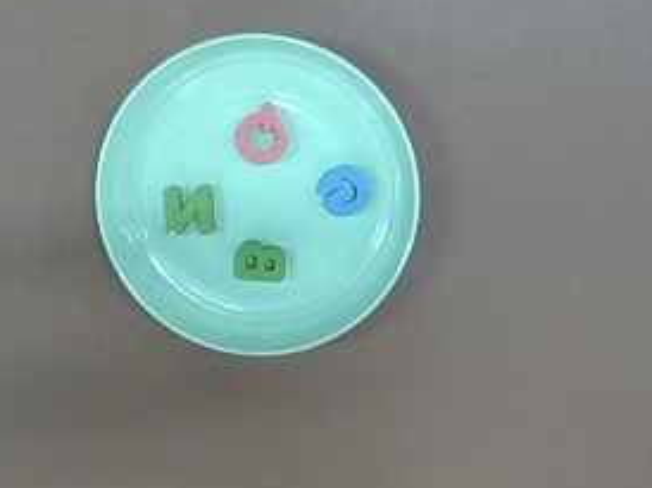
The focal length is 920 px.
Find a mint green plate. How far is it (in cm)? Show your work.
Location: (258, 172)
Edge pixels: (96, 194), (419, 194)
Apparent size = 419 − 96 = 323 px
True size ≈ 19.8 cm
Depth = focal length × true size / apparent size = 920 × 19.8 / 323 = 56.4 cm
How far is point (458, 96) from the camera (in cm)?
57.1
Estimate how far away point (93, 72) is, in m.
0.578
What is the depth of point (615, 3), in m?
0.558
